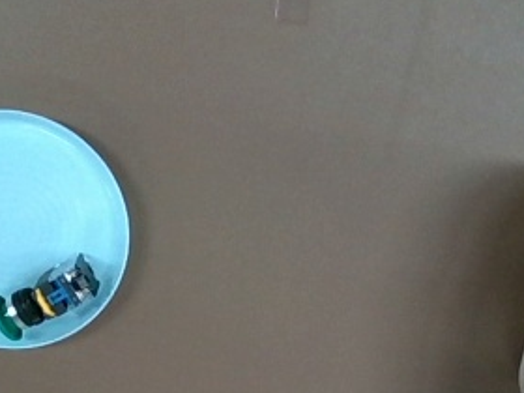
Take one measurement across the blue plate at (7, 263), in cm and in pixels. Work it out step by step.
Actual span ≈ 18.2 cm
Opposite edges: (7, 111), (7, 347)
Span in the image = 347 − 111 = 236 px
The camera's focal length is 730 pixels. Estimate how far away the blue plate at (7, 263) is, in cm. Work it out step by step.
Distance from the camera = focal length × actual span ÷ span in the image = 730 × 18.2 ÷ 236 = 56.3 cm
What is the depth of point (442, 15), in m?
0.53
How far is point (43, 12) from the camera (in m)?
0.53
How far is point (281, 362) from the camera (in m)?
0.59
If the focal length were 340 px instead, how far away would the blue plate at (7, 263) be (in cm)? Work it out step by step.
Distance from the camera = focal length × actual span ÷ span in the image = 340 × 18.2 ÷ 236 = 26.2 cm
